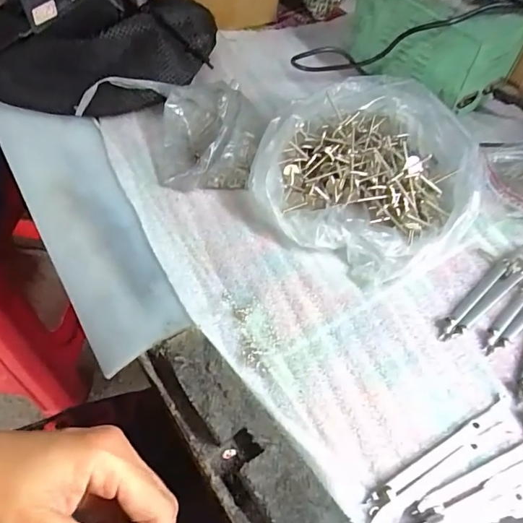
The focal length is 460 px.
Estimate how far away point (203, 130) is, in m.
0.424
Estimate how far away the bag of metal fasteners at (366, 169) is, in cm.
40.8
